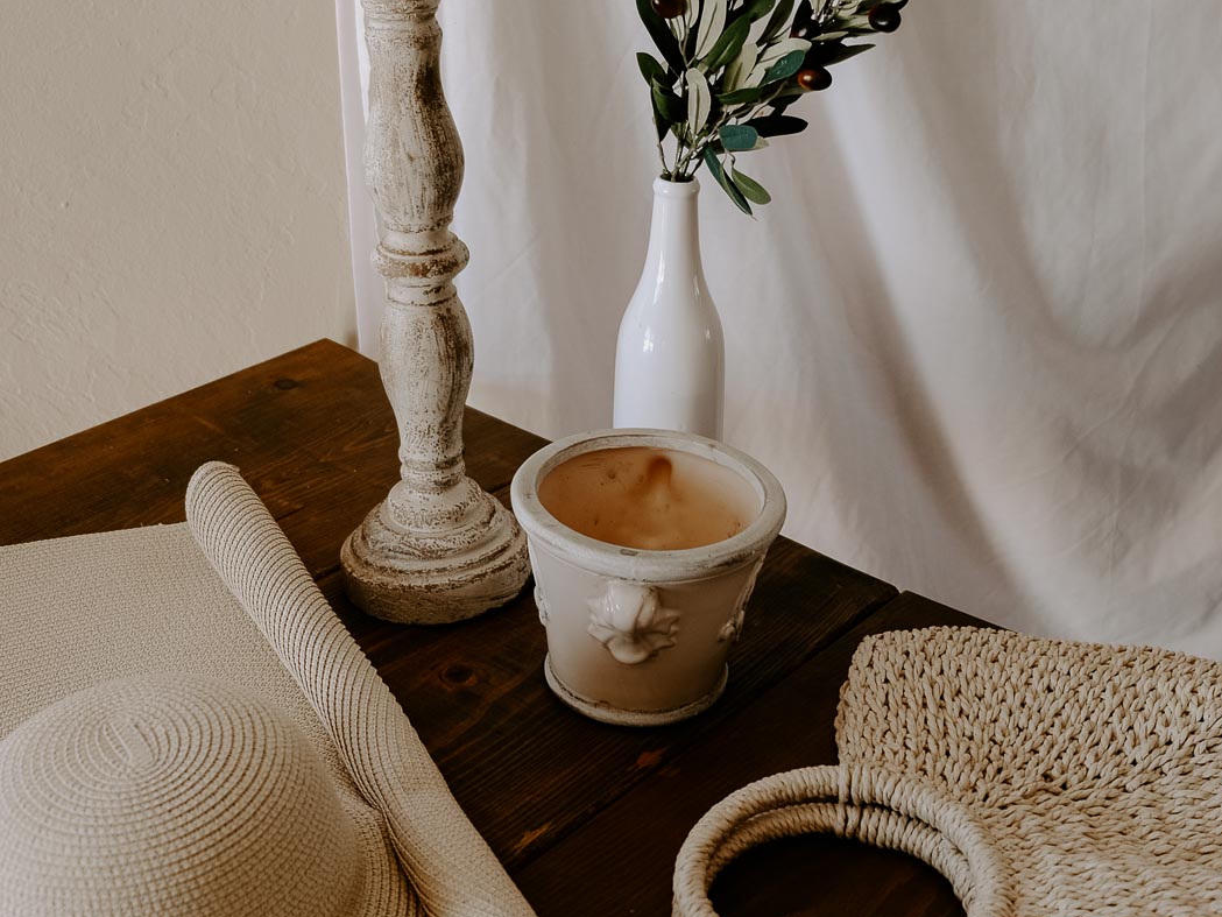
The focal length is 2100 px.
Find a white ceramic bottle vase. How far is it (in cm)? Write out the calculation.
Position in the image: (671, 327)
Edge pixels: (670, 427), (673, 180)
Span in pixels = √((673 − 670)² + (427 − 180)²) = 247 px
True span ≈ 13.2 cm
Distance from the camera = focal length × true span / span in pixels = 2100 × 13.2 / 247 = 112.2 cm
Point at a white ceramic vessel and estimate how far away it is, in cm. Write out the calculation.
Position in the image: (642, 591)
Edge pixels: (619, 719), (670, 432)
Span in pixels = √((670 − 619)² + (719 − 432)²) = 291 px
True span ≈ 13.4 cm
Distance from the camera = focal length × true span / span in pixels = 2100 × 13.4 / 291 = 96.7 cm
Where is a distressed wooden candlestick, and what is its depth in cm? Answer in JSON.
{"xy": [414, 232], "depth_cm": 105.9}
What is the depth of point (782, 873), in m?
0.929
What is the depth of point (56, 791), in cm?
80.3
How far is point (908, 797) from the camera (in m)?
0.922
